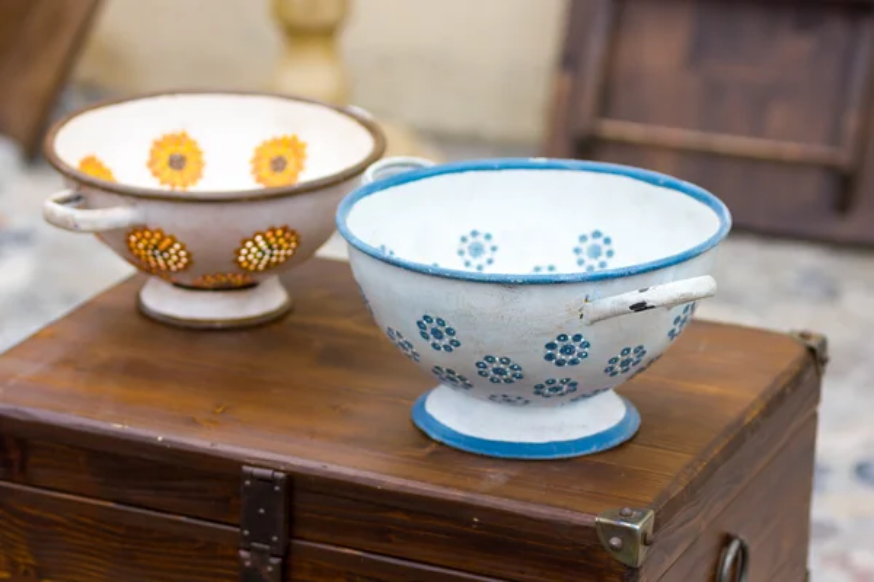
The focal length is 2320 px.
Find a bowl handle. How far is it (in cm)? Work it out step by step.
Position in the image: (648, 299)
Endpoints: (580, 315), (715, 284)
Size in pixels = sqrt((715 - 580)^2 + (315 - 284)^2) = 139 px
True size: about 8.1 cm
Depth = focal length * true size / size in pixels = 2320 * 8.1 / 139 = 135.2 cm
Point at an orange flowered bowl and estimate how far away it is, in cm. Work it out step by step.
Position in the image: (210, 194)
Endpoints: (47, 200), (356, 185)
Size in pixels = sqrt((356 - 47)^2 + (200 - 185)^2) = 309 px
True size: about 22.1 cm
Depth = focal length * true size / size in pixels = 2320 * 22.1 / 309 = 165.9 cm
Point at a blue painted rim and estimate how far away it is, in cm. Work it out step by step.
Position in the image: (535, 166)
Endpoints: (337, 218), (730, 218)
Size in pixels = 730 - 337 = 393 px
True size: about 25.5 cm
Depth = focal length * true size / size in pixels = 2320 * 25.5 / 393 = 150.5 cm
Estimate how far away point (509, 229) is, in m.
1.58
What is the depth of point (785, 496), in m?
1.65
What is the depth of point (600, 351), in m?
1.41
